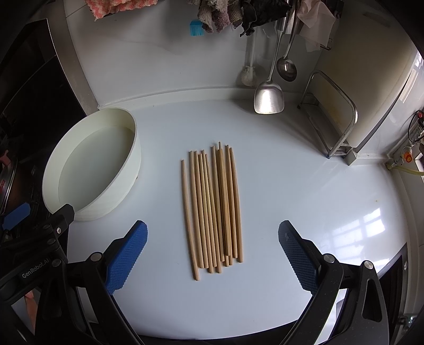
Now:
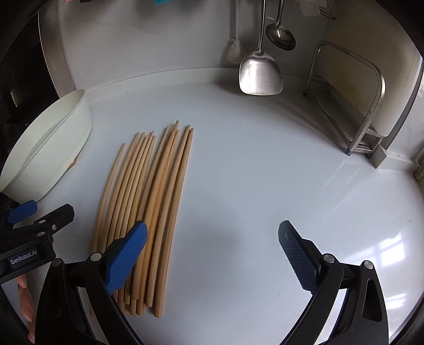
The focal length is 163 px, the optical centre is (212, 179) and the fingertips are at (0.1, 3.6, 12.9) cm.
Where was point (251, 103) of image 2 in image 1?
[262, 121]
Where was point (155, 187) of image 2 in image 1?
[223, 196]
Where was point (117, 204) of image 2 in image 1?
[200, 209]
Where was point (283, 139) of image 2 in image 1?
[286, 151]
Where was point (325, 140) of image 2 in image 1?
[312, 148]
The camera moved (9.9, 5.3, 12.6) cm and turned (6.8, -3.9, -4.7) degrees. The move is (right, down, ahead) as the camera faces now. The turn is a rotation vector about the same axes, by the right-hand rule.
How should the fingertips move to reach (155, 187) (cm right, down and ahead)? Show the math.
Match in image 1: (223, 196)
Lens distortion: small
Corrected for the turn = (223, 196) rotated by (-6.8, 3.9, 4.7) degrees = (232, 217)
Shift in x = 232 - 155 = 77 px
Pixels from centre = 232 - 212 = 20 px
Depth = (focal length * move right - pixels from centre * move ahead) / shift = (163 * 9.9 - 20 * 12.6) / 77 = (1613.7 - 252) / 77 = 1361.7 / 77 = 17.7 cm
Right of the camera ≈ -6.4 cm
Down from the camera ≈ 0.8 cm
Offset = (right, down, depth) - fingertips = (-6.4, 0.8, 17.7) - (0.1, 3.6, 12.9) = (-6.5, -2.8, 4.8) cm
If I closed now, would that point be between the fingertips? no
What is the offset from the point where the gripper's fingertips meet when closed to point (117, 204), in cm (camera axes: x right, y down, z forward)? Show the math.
Match in image 1: (200, 209)
Lens distortion: too large to triangulate
Depth ≈ 16.1 cm
Right of the camera ≈ -10.8 cm
Down from the camera ≈ 2.7 cm
Offset = (right, down, depth) - fingertips = (-10.8, 2.7, 16.1) - (0.1, 3.6, 12.9) = (-10.9, -0.9, 3.2) cm
If I closed now, would that point be between the fingertips? no
